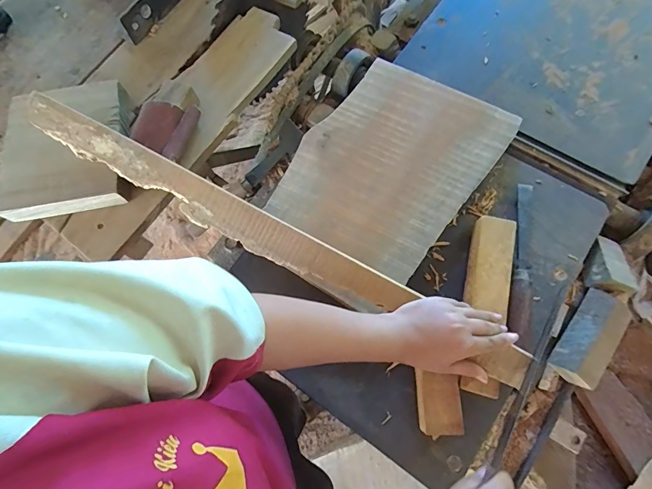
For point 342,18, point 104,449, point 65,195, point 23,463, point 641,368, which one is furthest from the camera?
point 641,368

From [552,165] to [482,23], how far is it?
0.887 ft

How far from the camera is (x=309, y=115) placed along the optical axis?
26.20 inches

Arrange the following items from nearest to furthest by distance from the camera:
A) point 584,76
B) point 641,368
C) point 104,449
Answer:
point 104,449 → point 584,76 → point 641,368

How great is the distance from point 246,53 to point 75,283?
0.52 m

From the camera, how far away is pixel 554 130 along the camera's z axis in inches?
22.77

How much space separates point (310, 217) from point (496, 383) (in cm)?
30.7

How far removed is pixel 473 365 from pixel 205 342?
12.45 inches

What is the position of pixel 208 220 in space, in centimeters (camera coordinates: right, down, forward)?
(-15.3, -3.1, 48.1)

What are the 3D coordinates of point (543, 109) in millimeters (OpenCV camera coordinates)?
(332, -207, 592)

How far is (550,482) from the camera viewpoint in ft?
2.87

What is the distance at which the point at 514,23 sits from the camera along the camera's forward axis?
637 mm

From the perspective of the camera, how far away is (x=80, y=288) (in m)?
0.20

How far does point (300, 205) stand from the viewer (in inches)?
21.20

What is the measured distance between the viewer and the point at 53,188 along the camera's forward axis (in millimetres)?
493

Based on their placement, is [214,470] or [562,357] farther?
[562,357]

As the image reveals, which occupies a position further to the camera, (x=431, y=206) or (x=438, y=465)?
(x=431, y=206)

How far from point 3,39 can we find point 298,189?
0.62 metres

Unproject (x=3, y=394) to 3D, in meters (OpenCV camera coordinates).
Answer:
(-0.134, 0.062, 0.150)

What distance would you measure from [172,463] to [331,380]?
0.31m

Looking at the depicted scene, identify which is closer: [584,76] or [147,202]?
[147,202]

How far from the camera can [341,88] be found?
2.105 feet

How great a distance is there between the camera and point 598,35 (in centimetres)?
62.4
